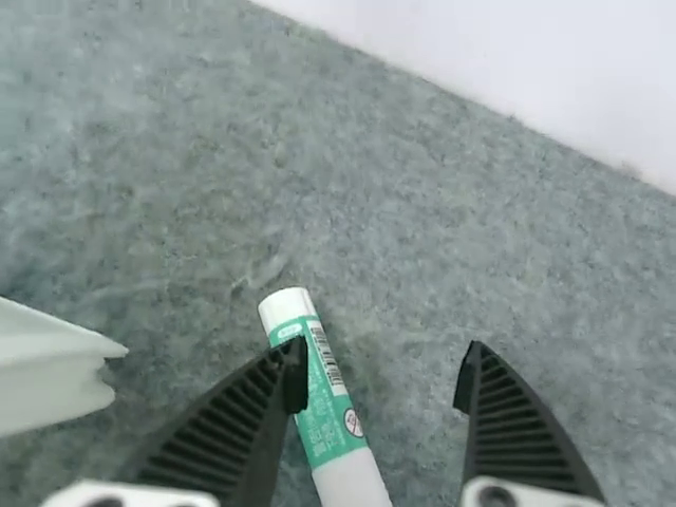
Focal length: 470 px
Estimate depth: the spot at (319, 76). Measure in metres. Roughly 0.258 m from the viewpoint.
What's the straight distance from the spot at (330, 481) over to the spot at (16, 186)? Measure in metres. Best guess: 0.174 m.
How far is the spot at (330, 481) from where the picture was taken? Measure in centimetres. Around 14.3 cm.
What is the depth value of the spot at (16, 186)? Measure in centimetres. It's roughly 19.9 cm from the lens.
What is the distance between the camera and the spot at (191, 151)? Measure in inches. Around 8.6 in.
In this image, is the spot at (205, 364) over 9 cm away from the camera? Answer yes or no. yes
